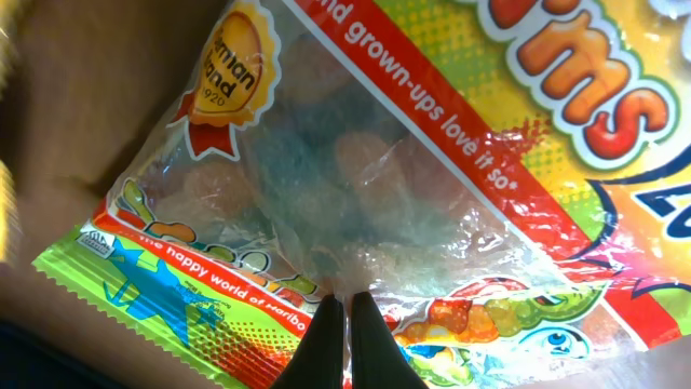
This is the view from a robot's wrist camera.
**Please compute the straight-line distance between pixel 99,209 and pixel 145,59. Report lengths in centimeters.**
Estimated: 4.4 cm.

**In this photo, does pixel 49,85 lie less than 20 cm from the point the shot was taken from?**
yes

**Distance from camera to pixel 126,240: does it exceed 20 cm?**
no

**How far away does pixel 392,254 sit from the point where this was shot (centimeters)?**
9.0 cm or so.

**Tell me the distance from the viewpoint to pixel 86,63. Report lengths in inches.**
About 3.4 in.

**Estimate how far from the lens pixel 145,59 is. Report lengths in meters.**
Somewhere near 0.085 m.

